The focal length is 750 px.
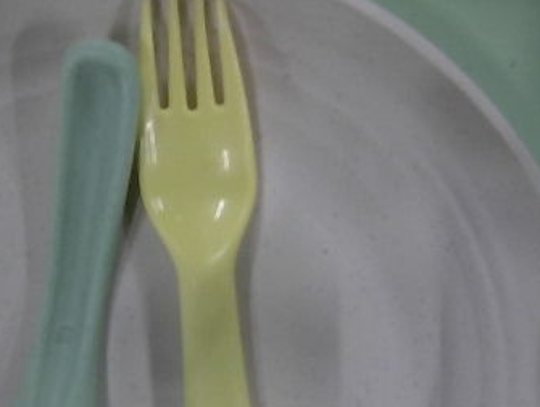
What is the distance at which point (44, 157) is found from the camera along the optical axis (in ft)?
0.545

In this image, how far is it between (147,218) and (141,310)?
0.021 metres

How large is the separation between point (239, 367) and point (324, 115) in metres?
0.061

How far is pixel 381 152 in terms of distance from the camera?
0.561 ft

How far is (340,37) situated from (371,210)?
0.135 ft

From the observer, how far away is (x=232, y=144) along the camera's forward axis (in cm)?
16.3

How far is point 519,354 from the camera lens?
17.7 cm

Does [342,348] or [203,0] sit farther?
[342,348]

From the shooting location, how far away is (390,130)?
16.9 centimetres

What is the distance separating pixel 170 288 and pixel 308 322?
3.3cm

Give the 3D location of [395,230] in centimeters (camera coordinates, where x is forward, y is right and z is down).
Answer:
(17.4, 2.9, 0.6)

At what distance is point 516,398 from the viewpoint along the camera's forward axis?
179 millimetres

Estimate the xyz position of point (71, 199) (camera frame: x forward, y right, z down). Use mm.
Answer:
(165, -44, -1)

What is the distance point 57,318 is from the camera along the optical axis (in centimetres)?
16.7

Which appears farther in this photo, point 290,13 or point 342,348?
point 342,348

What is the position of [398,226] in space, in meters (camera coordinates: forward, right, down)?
(0.174, 0.030, 0.005)

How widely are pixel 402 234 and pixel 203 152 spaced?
0.050 m

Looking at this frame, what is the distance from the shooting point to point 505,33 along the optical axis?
0.176 m

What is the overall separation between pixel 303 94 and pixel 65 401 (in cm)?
8.8

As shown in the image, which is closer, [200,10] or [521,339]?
[200,10]

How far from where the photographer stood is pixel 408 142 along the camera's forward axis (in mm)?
169
